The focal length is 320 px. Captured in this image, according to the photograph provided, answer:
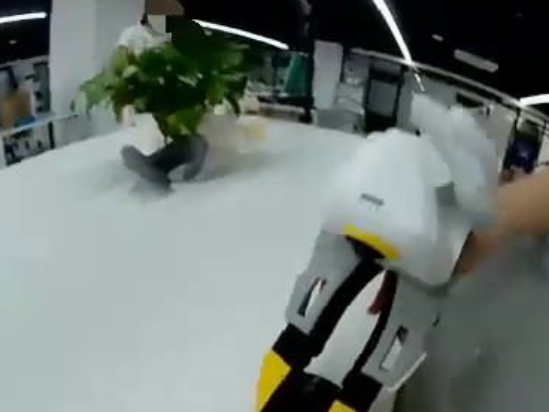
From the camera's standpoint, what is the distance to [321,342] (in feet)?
0.615

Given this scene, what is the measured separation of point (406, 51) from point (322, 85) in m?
1.581

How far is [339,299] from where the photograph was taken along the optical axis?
0.601ft

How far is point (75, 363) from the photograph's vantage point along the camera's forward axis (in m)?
0.198

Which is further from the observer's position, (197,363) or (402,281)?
(197,363)

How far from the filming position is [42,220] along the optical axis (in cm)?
42.7

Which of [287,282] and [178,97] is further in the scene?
[178,97]

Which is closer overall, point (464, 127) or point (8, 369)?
point (464, 127)

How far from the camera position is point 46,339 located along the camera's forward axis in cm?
21.3

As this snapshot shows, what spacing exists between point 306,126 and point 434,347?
141.4cm

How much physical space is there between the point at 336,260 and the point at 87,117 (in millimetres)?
2862

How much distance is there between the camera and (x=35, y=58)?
311.4 cm

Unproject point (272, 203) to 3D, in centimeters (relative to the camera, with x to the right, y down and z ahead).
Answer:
(-0.4, -0.4, 54.0)

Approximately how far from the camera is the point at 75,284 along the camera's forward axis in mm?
291

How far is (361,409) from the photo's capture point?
152 mm

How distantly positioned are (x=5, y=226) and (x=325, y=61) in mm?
5400

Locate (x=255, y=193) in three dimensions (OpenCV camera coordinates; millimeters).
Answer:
(-34, -24, 583)
